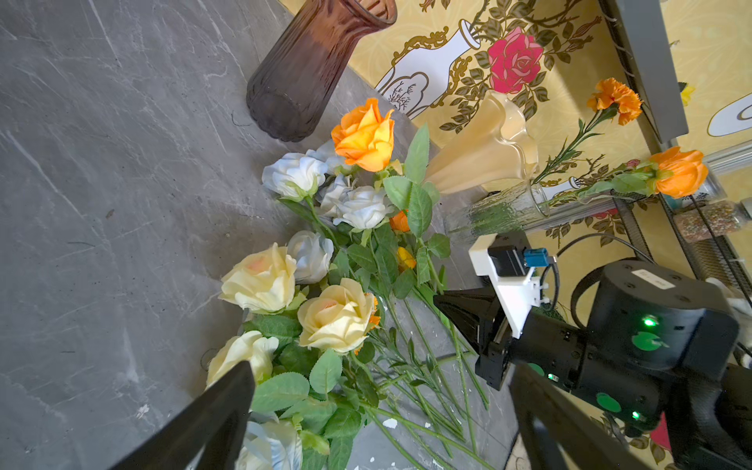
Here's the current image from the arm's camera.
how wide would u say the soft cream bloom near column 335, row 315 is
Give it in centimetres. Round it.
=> Roughly 7 centimetres.
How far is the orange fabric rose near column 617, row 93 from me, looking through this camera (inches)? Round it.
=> Roughly 16 inches from the viewpoint.
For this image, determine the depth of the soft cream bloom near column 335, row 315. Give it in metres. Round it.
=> Estimated at 0.25 metres.
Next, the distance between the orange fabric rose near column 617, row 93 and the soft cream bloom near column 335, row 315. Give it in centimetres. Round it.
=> Around 51 centimetres.
